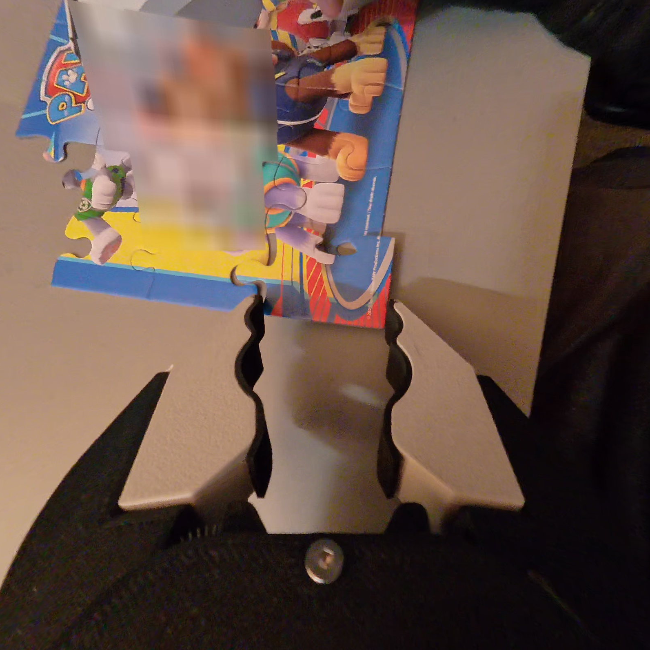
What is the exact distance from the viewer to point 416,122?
0.175 meters

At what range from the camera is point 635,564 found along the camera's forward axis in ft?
0.427

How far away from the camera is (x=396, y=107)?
0.179 metres

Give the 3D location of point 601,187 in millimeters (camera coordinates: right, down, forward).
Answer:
(198, -98, 236)

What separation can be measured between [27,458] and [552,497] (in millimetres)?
225

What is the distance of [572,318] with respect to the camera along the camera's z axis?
0.209 metres

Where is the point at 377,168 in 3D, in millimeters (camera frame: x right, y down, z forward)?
(27, -81, 173)

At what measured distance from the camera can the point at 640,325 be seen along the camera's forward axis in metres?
0.182

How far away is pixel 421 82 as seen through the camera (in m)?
0.180

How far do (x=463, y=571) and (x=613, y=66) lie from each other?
0.242 meters

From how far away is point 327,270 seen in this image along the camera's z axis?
0.162 m

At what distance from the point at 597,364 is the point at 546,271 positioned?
7.6 centimetres

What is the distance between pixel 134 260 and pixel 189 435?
0.144 meters

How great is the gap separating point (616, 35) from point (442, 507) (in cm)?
22.4

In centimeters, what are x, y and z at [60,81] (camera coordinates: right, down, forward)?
(-16.8, -15.3, 21.7)

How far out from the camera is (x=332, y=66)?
19.0 centimetres

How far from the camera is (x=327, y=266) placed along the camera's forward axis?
0.162m

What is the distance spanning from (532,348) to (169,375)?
5.73 inches
